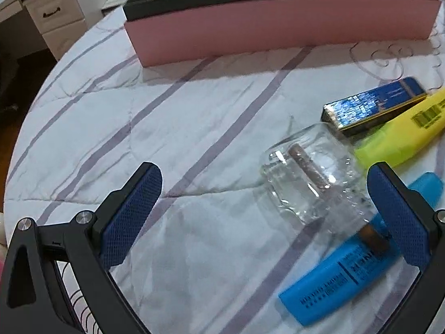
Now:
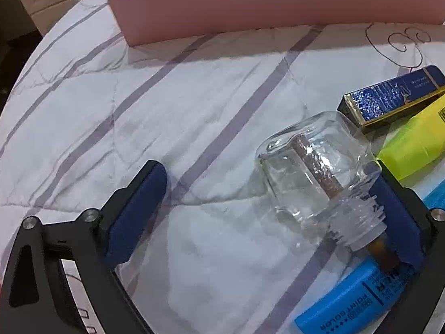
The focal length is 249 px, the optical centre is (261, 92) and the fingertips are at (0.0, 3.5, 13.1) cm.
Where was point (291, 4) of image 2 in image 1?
[282, 29]
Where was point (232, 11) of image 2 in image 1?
[231, 36]
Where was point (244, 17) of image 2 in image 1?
[242, 41]
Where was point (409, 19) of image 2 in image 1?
[394, 37]
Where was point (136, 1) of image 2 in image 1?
[149, 28]
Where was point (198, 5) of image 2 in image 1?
[202, 32]
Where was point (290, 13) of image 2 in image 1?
[283, 37]
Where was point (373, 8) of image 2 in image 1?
[358, 29]
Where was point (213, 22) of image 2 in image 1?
[215, 46]
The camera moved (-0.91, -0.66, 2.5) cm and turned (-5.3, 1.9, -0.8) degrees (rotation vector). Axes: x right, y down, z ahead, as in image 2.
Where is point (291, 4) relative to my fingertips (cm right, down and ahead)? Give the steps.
Match in image 1: (282, 29)
Lens distortion: small
With the camera's turn undone = (282, 29) rotated by (5.3, -1.9, 0.8) degrees = (275, 4)
Shift in x = 275 − 291 = -16 px
Pixels from centre = 275 − 261 = 14 px
Depth = (focal length × move right − pixels from centre × move ahead) ÷ shift = (249 × (-0.91) − 14 × 2.5) ÷ (-16) = (-226.59 − 35) ÷ (-16) = -261.59 ÷ (-16) = 16.3 cm
Right of the camera ≈ 2.0 cm
Down from the camera ≈ -6.1 cm
From the fingertips = (right, down, depth) − fingertips = (2.0, -6.1, 16.3) − (0.0, 3.5, 13.1) = (2.0, -9.6, 3.2) cm
If I closed now, would that point be between the fingertips? no
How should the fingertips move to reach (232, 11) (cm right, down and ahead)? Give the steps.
Match in image 1: (231, 36)
Lens distortion: small
With the camera's turn undone = (231, 36) rotated by (5.3, -1.9, 0.8) degrees = (223, 10)
Shift in x = 223 − 232 = -9 px, too small to triangulate
Depth by eye ≈ 15.6 cm
Right of the camera ≈ -1.9 cm
Down from the camera ≈ -5.3 cm
From the fingertips = (right, down, depth) − fingertips = (-1.9, -5.3, 15.6) − (0.0, 3.5, 13.1) = (-1.9, -8.8, 2.5) cm
If I closed now, would that point be between the fingertips? no
